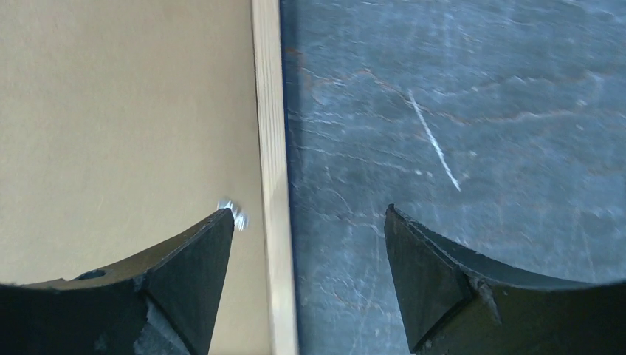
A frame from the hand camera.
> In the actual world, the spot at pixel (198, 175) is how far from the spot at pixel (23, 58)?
13.7 centimetres
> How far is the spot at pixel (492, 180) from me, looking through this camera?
19.9 centimetres
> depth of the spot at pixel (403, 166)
20.1 centimetres
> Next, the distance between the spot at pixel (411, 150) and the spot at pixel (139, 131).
17.6 centimetres
